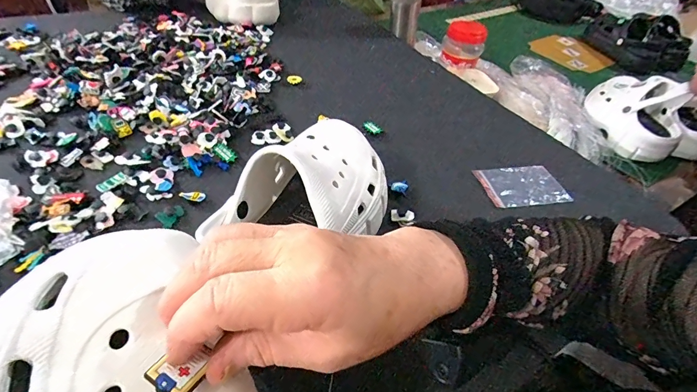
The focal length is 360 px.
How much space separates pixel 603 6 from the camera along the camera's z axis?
142.3cm

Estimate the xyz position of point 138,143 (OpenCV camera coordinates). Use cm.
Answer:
(-27.4, -6.8, 46.6)

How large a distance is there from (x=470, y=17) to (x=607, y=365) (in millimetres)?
1392

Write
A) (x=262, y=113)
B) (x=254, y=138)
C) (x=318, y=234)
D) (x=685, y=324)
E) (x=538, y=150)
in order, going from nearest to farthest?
1. (x=318, y=234)
2. (x=685, y=324)
3. (x=254, y=138)
4. (x=262, y=113)
5. (x=538, y=150)

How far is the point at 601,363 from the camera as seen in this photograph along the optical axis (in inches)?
9.87

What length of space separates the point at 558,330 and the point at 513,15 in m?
1.337

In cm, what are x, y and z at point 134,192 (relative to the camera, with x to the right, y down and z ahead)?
(-24.0, -0.4, 40.1)

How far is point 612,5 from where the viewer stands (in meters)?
1.414

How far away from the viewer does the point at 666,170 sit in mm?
705

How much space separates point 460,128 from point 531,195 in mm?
262

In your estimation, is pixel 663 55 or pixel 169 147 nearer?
pixel 169 147

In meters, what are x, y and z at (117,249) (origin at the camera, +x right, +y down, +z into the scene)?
(-0.123, 0.029, 0.190)

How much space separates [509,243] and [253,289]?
0.573 feet

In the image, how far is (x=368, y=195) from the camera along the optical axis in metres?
0.344

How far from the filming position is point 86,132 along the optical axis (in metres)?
0.458

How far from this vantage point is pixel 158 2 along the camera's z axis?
764mm

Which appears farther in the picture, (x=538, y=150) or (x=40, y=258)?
(x=538, y=150)

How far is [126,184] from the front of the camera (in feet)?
1.337

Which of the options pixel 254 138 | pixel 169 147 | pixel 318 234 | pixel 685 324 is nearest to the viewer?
pixel 318 234

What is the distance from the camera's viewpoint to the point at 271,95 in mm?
585

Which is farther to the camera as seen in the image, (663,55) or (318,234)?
(663,55)

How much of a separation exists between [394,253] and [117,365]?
13.8 cm

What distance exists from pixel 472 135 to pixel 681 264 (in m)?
0.476
